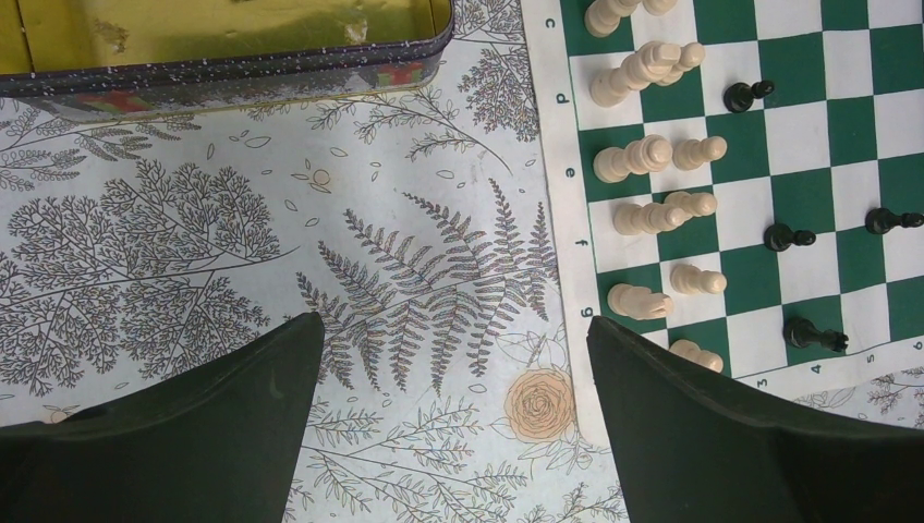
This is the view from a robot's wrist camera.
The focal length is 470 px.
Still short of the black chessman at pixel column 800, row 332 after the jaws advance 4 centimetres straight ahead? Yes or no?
yes
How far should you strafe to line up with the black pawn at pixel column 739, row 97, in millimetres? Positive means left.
-147
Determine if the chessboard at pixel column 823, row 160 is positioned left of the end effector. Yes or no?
no
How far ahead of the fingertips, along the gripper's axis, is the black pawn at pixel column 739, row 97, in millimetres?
145
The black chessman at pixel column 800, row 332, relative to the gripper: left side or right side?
right
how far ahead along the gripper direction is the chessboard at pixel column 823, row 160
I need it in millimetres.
135
